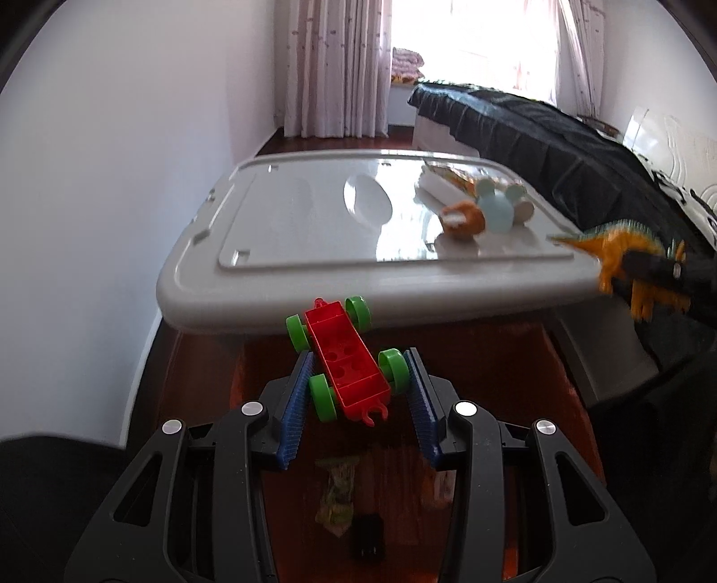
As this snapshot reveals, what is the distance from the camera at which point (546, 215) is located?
42.1cm

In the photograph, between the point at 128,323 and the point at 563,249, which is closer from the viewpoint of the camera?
the point at 563,249

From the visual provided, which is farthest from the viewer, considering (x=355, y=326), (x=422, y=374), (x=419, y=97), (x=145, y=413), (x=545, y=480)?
(x=419, y=97)

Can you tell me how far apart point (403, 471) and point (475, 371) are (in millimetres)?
226

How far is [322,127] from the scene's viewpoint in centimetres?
179.3

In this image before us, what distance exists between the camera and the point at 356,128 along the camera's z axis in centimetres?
185.4

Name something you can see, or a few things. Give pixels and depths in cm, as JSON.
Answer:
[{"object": "pale blue mouse-eared toy", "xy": [495, 206], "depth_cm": 33.5}, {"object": "brown round toy", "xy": [464, 218], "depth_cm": 30.8}, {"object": "flat packet", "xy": [448, 175], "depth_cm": 40.7}, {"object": "red toy car chassis", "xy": [346, 361], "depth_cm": 11.2}, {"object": "crumpled wrapper", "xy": [339, 502], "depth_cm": 34.7}, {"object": "grey lidded bin", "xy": [314, 287], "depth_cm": 25.9}]

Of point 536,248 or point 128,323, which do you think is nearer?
point 536,248

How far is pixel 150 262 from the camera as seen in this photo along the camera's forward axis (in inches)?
20.13

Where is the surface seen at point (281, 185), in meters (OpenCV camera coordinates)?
(-0.133, -0.180, 0.430)

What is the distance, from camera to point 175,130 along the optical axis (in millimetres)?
536

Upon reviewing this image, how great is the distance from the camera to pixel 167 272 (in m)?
0.26

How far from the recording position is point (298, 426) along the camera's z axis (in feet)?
0.28

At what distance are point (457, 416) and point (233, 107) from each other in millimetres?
1324

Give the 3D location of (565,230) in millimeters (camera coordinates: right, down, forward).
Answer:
(369, -111, 388)

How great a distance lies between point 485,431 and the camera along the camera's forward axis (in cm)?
6.4

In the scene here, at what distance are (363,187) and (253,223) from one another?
0.19 metres

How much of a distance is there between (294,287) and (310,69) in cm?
200.5
